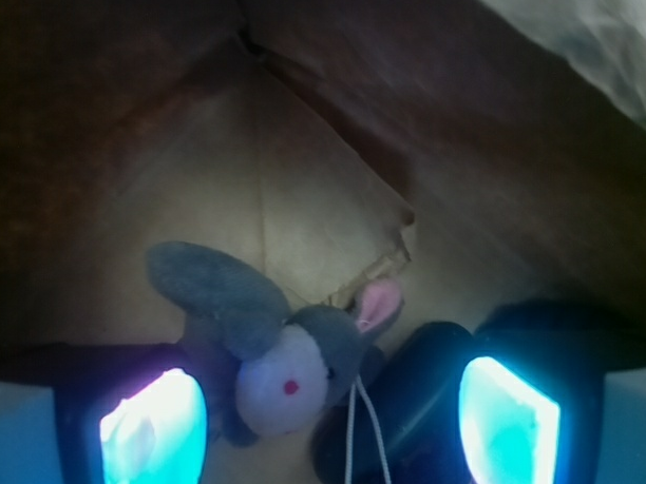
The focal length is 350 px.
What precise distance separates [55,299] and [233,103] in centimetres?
9.7

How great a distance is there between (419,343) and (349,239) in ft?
0.143

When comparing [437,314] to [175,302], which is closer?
[175,302]

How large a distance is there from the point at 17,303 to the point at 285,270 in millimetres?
98

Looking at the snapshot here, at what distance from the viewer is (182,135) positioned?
126mm

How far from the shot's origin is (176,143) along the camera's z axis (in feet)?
0.413

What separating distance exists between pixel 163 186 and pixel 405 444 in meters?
0.120

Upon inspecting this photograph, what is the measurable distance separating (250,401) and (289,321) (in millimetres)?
23

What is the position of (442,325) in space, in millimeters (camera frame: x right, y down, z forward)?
(43, 30, 124)

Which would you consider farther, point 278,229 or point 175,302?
point 278,229

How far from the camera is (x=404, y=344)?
12.5 centimetres

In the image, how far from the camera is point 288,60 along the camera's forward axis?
0.118 metres

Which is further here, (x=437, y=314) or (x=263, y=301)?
(x=437, y=314)

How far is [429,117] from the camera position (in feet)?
0.333

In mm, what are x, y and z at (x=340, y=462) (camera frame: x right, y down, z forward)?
(6, 70, 107)

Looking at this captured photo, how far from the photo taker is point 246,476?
0.121 meters

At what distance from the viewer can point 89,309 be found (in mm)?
117

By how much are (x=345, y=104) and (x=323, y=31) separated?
3.3 centimetres

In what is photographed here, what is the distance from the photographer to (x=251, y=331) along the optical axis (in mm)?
86

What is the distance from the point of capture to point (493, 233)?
0.132 metres

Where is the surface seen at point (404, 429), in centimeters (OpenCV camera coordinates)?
(2.5, 5.8, 10.6)
